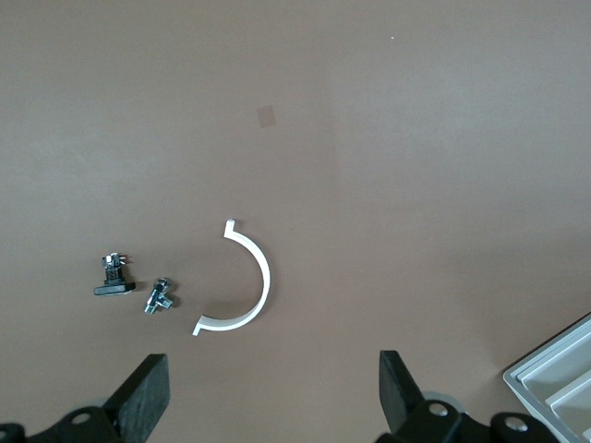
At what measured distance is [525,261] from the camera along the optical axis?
558 mm

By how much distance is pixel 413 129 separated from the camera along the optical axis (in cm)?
52.8

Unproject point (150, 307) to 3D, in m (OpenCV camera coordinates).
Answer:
(-0.230, 0.128, 0.556)

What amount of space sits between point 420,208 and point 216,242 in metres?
0.32

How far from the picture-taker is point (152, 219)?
553 millimetres

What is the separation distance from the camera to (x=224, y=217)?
1.808 ft

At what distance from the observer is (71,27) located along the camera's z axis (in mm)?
512

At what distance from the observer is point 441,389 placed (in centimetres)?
59.2

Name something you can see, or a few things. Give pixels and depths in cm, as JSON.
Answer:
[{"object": "white curved strip", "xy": [266, 279], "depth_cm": 55.1}]

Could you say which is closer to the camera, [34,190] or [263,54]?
[263,54]

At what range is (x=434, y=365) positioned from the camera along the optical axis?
1.922 ft

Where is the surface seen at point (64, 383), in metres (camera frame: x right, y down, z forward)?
(-0.396, 0.267, 0.599)

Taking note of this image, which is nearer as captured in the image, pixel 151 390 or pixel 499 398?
pixel 151 390

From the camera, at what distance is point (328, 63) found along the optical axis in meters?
0.51

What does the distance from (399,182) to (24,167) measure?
22.63 inches

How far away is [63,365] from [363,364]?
501 millimetres

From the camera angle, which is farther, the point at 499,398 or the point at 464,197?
the point at 499,398

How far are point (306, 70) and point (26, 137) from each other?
1.424ft
